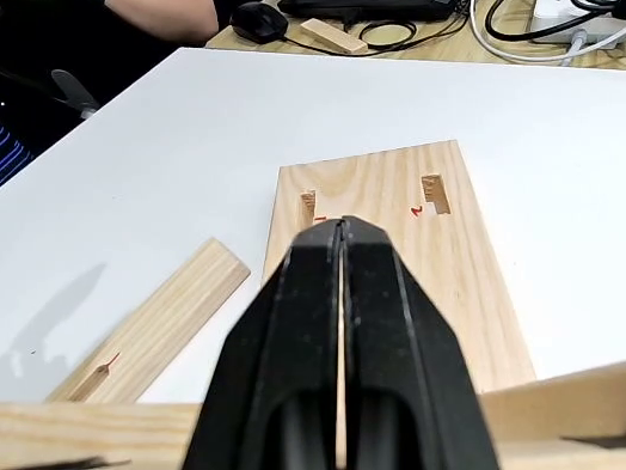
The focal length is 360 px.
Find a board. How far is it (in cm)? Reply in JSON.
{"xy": [124, 364], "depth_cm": 19.3}
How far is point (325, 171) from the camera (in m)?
0.232
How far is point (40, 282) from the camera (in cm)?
26.2
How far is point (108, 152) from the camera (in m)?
0.347
